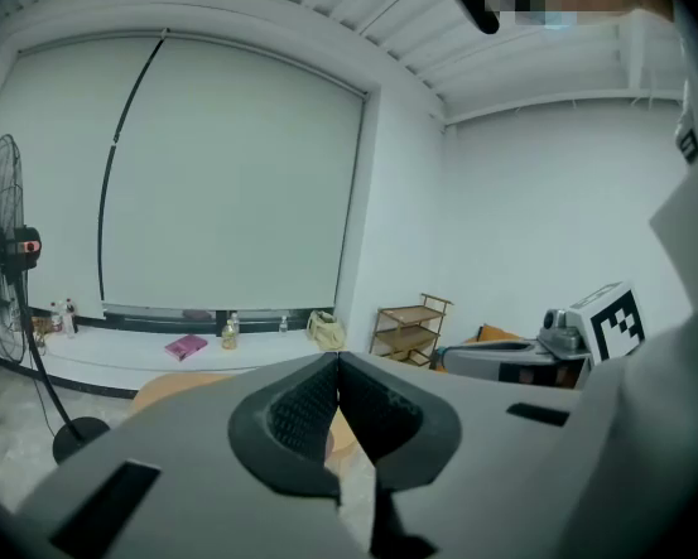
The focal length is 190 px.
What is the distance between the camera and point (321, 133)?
Point (321, 133) appears at a camera distance of 1.21 m.

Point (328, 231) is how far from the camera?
The distance from the camera to point (328, 231) is 1.46 m.

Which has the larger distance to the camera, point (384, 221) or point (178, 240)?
Out of point (384, 221) and point (178, 240), the one further from the camera is point (384, 221).

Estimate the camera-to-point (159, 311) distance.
Along the camera's viewing axis, point (159, 311) is 1.07 m out.

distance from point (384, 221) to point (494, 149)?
distance from point (384, 221) to point (494, 149) is roughly 1.46 m

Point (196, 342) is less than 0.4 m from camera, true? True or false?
False

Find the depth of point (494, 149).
Point (494, 149) appears at a camera distance of 1.43 m.

